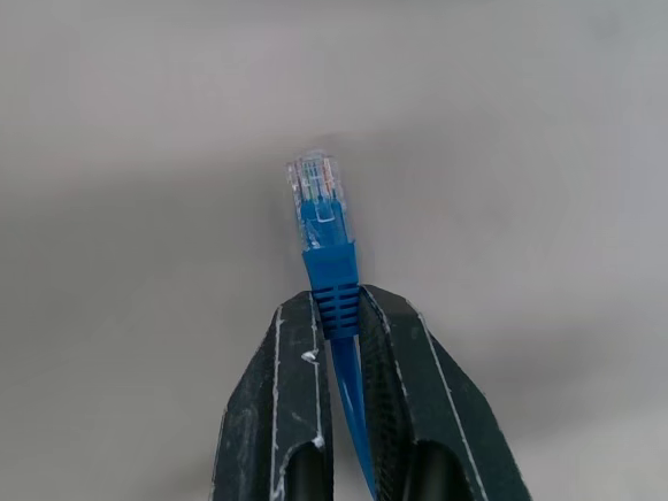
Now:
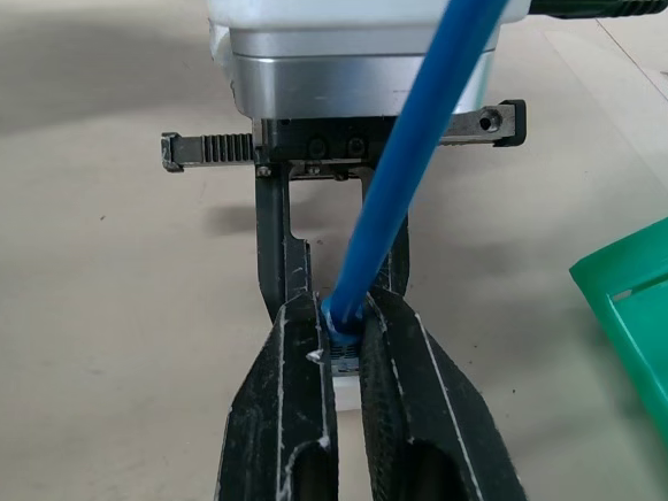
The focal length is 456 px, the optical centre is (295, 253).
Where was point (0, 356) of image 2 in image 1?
out of view
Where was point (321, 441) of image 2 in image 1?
on the gripper
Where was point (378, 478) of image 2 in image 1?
on the gripper
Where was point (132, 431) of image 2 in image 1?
out of view
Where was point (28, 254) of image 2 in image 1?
out of view
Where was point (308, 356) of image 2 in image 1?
on the gripper
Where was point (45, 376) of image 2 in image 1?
out of view
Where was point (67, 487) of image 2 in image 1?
out of view
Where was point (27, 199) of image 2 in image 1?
out of view
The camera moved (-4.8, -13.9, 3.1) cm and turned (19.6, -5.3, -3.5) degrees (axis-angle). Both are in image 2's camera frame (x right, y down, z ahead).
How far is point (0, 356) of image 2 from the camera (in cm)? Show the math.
Same point in image 1: out of view, so can't triangulate
Depth ≈ 14.4 cm
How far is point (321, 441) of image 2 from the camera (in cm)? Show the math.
Same point in image 1: it moves with the camera, so can't triangulate
Depth ≈ 5.8 cm
